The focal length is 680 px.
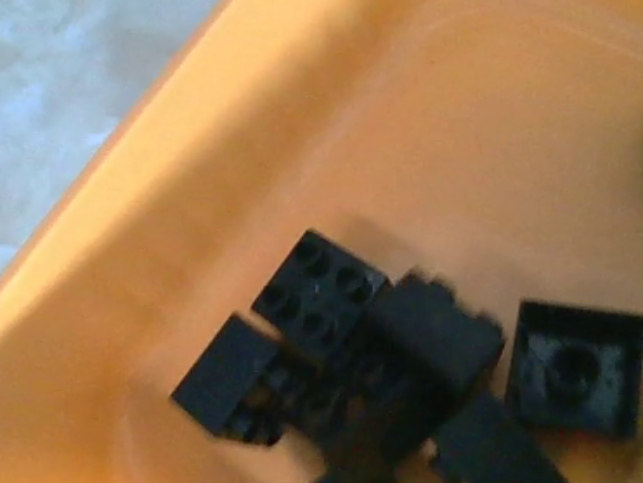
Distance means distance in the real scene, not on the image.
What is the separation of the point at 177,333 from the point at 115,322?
24 millimetres

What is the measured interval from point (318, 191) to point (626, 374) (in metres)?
0.116

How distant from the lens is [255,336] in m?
0.191

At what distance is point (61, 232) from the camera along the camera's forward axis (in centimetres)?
18.8

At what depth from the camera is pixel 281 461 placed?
0.676ft

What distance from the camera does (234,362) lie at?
0.622 ft

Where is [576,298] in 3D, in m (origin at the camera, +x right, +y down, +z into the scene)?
(0.074, 0.017, 0.197)

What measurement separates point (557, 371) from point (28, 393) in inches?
5.68

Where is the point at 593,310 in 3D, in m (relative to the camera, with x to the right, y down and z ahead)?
(0.069, 0.018, 0.172)

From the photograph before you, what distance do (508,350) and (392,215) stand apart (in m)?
0.059

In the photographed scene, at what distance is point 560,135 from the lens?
21.7cm

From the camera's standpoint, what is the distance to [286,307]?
19.8cm

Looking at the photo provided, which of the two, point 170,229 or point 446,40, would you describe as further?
point 446,40

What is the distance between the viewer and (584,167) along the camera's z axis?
0.211 meters

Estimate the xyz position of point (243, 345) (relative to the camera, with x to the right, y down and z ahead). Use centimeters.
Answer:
(-2.2, 2.9, 19.1)

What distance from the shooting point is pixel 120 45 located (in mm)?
300

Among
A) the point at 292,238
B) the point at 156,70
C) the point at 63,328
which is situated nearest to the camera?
the point at 63,328

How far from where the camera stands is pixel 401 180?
229 millimetres

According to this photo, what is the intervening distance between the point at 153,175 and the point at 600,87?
14.1cm

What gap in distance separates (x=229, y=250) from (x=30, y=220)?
0.099m

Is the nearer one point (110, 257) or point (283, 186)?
point (110, 257)

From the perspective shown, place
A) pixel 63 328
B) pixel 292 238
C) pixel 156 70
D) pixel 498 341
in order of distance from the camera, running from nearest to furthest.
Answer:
pixel 498 341
pixel 63 328
pixel 292 238
pixel 156 70

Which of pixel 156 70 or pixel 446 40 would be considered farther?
pixel 156 70
